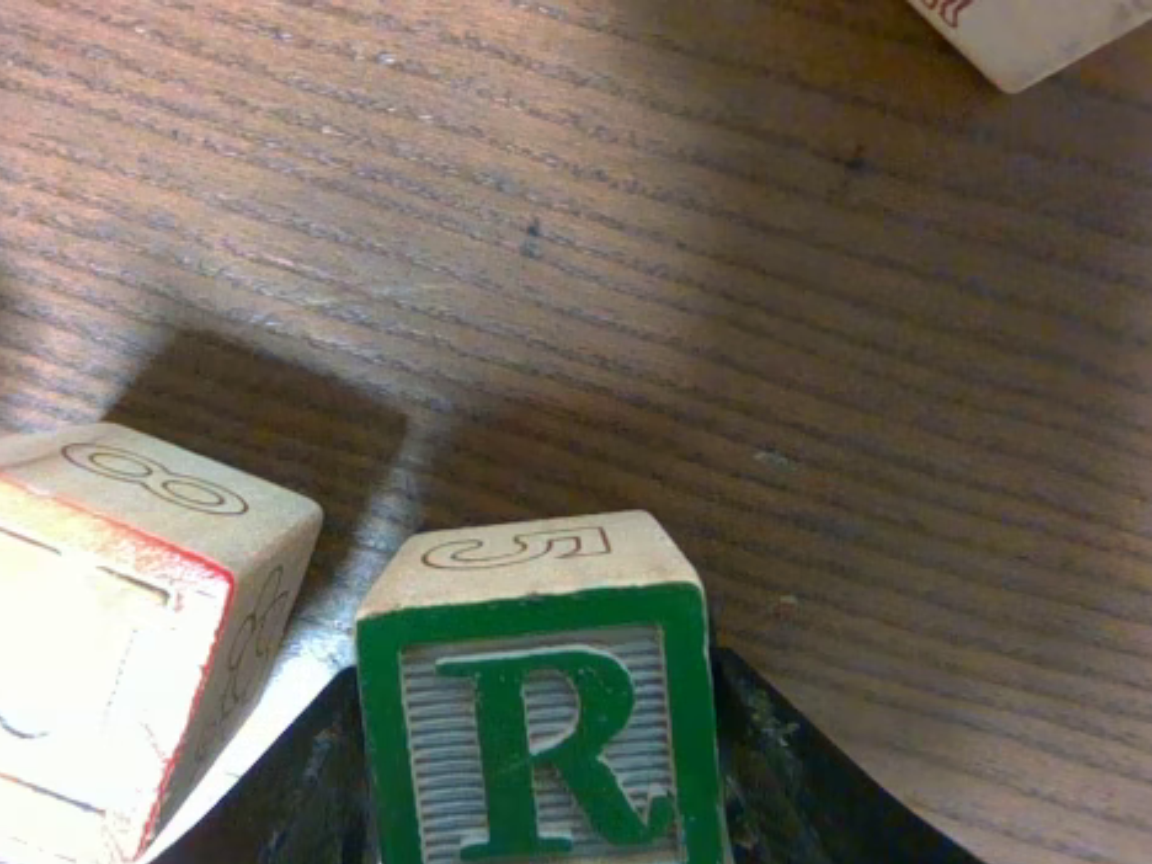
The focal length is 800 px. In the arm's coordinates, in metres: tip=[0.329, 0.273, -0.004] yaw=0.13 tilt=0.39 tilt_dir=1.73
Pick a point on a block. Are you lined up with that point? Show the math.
Block: pixel (532, 638)
Going straight down, the gripper lands at: (519, 732)
Error right in the picture ≈ 0.001 m
Error up in the picture ≈ 0.019 m
Picture right, in the arm's axes = (cos(yaw), sin(yaw)) = (cos(0.13), sin(0.13)) = (0.992, 0.130)
Picture up, in the arm's axes = (-sin(yaw), cos(yaw)) = (-0.130, 0.992)
Move = error right × picture right + error up × picture up = 0.001 × (0.992, 0.130) + 0.019 × (-0.130, 0.992) = (-0.001, 0.019) m
New position = tip + move = (0.329, 0.273) + (-0.001, 0.019) = (0.328, 0.292) m
Distance to move = √((-0.001)² + 0.019²) = 0.019 m
Lined up (within 0.02 m)? 0.019 < 0.02, so yes
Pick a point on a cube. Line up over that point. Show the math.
Cube: pixel (82, 587)
Going straight down, the gripper lands at: (519, 732)
Error right in the picture ≈ -0.037 m
Error up in the picture ≈ 0.023 m
Picture right, in the arm's axes = (cos(yaw), sin(yaw)) = (cos(0.13), sin(0.13)) = (0.992, 0.130)
Picture up, in the arm's axes = (-sin(yaw), cos(yaw)) = (-0.130, 0.992)
Move = error right × picture right + error up × picture up = -0.037 × (0.992, 0.130) + 0.023 × (-0.130, 0.992) = (-0.040, 0.018) m
New position = tip + move = (0.329, 0.273) + (-0.040, 0.018) = (0.289, 0.291) m
Distance to move = √((-0.040)² + 0.018²) = 0.044 m
Already lined up (within 0.02 m)? 0.044 ≥ 0.02, so no
